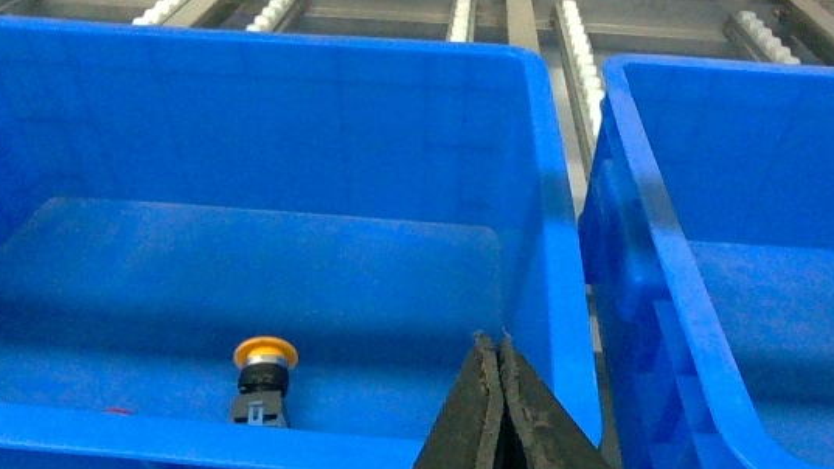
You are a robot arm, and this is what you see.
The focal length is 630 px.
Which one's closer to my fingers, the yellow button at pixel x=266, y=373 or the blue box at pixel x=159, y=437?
The blue box

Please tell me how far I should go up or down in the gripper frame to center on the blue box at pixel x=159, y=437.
Down by 3.3 inches

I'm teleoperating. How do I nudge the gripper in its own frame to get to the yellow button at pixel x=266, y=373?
Left by 4.6 inches, down by 7.8 inches and forward by 7.9 inches

